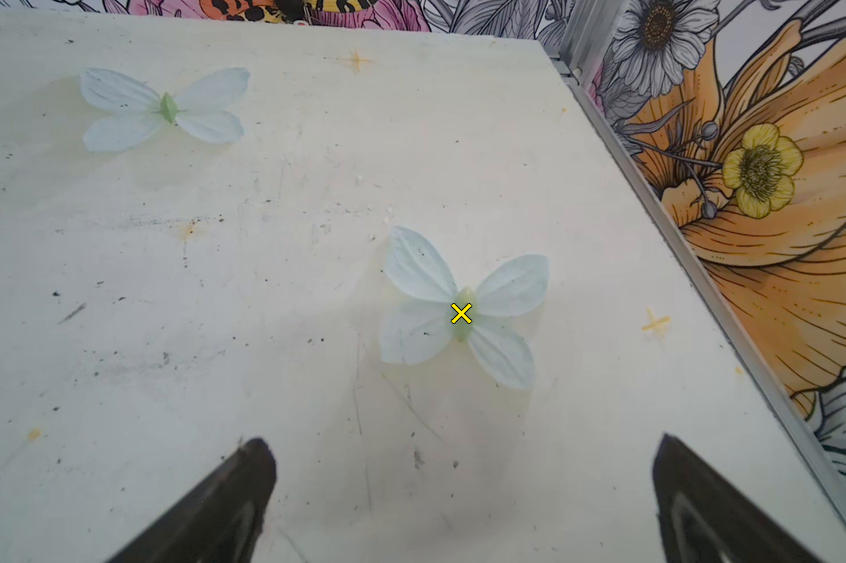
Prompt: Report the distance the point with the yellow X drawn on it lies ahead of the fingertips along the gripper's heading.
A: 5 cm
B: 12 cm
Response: B: 12 cm

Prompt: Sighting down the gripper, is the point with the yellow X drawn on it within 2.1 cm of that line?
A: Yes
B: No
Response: B: No

